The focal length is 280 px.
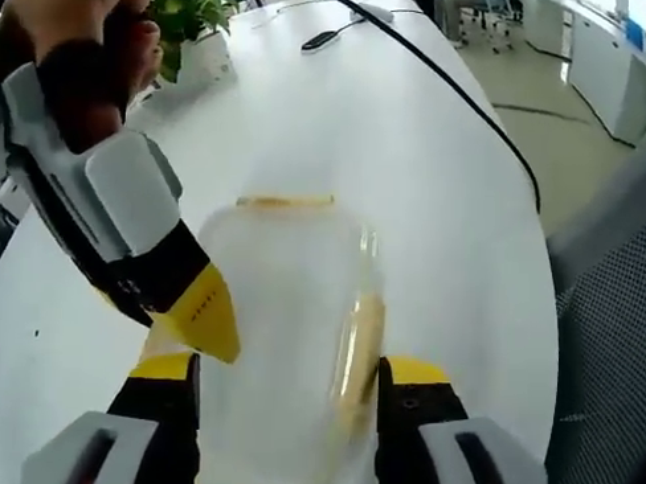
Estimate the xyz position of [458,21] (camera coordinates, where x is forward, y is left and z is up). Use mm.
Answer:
(1884, -1436, 2121)

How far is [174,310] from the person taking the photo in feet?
0.252

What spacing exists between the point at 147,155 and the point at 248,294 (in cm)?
17.3

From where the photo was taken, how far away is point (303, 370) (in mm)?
179

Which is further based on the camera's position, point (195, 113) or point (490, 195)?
point (195, 113)

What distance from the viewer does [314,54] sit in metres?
0.477

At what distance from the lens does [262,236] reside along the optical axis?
24.9 centimetres

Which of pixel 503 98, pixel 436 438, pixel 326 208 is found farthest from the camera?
pixel 503 98

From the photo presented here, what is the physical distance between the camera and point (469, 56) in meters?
1.907

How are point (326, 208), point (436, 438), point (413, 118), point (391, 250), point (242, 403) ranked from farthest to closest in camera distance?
point (413, 118), point (326, 208), point (391, 250), point (242, 403), point (436, 438)

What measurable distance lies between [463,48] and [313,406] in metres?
3.073

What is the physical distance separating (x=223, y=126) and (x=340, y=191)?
24.3 cm

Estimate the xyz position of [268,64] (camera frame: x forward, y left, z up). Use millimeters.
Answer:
(503, 109, 379)

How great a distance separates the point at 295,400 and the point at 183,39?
60.2cm

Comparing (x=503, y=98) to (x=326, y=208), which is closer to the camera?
(x=326, y=208)

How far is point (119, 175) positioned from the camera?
54 mm

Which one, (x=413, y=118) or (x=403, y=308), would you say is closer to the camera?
(x=403, y=308)

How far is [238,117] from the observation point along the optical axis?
0.387 m

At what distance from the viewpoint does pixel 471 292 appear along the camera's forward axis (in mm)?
184

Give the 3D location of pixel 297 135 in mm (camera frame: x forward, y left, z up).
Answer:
(324, 30, 130)

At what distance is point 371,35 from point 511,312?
615 millimetres

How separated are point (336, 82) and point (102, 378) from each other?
498 millimetres

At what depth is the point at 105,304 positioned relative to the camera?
24.2 centimetres
